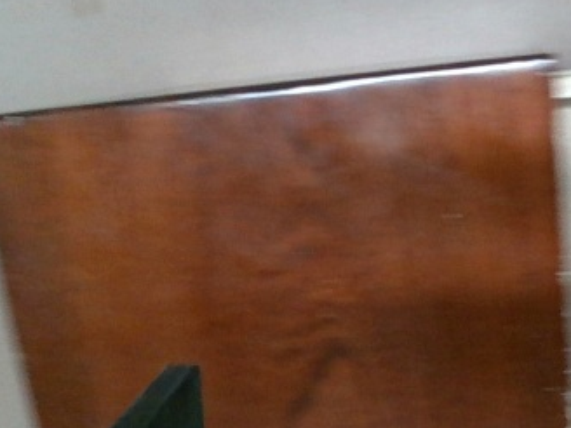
farther from camera: the spot at pixel <112, 9> than the spot at pixel <380, 404>? (yes/no) Answer: yes
How far away does the spot at pixel <479, 274> sit from the point where this was shot? (Unit: cm) Answer: 27.2
Please compare the spot at pixel <133, 87> and the spot at pixel <291, 199> and say which is nearer to the camera. Answer: spot at pixel <291, 199>
From this vantage point, how far off is the spot at pixel <329, 214>? (Unit: cm) Answer: 28.4
i need the depth for the spot at pixel <309, 138>
(Unit: cm) Answer: 27.8
